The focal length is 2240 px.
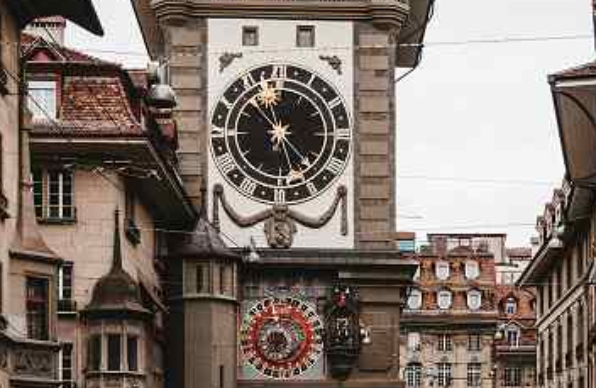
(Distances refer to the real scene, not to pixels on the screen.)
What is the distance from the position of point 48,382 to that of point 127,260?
21185 millimetres

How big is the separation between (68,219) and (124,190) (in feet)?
7.44

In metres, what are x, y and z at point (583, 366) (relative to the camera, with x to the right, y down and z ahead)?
(10.08, 6.11, 78.99)

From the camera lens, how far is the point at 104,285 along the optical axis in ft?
219

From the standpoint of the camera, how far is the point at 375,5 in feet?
261

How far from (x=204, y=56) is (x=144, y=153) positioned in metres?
14.1

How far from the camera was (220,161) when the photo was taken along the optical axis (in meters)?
79.4

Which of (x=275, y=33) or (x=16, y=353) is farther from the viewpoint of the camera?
(x=275, y=33)

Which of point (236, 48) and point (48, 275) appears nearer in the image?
point (48, 275)

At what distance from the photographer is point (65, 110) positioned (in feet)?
217

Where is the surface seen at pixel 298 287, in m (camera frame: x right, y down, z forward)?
(0.03, 3.31, 79.66)

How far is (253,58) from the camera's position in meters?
79.7

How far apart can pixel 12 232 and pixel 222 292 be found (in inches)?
1238

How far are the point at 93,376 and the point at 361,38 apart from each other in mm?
18801

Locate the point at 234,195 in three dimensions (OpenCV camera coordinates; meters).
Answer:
(-2.25, 0.06, 79.34)

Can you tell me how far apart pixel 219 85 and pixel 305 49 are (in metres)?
3.35

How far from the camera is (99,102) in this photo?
218 ft

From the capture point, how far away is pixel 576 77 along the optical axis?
198ft

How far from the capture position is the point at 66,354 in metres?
67.4

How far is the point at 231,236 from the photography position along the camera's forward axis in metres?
79.1

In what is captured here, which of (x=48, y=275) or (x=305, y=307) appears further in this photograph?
(x=305, y=307)
